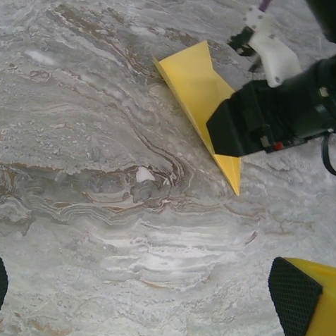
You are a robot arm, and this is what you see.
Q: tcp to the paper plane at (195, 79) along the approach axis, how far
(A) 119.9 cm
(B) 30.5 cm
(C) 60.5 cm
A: B
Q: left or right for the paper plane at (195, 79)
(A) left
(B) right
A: B
